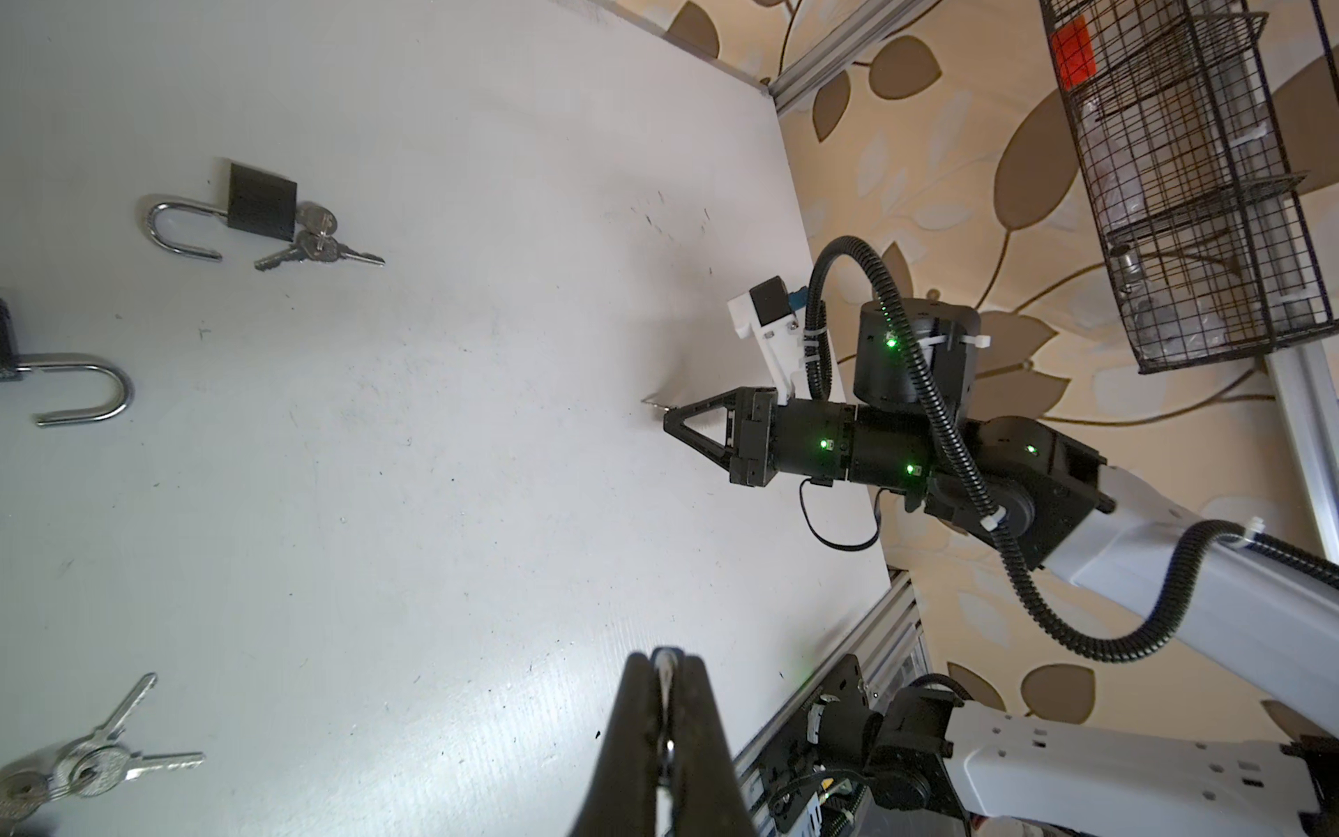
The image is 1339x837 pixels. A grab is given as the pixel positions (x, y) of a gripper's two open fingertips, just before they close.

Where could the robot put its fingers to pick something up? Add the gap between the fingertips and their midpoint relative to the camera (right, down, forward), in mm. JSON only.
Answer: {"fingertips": [[197, 193], [337, 230]], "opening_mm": 61, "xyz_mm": [-226, -109, 266]}

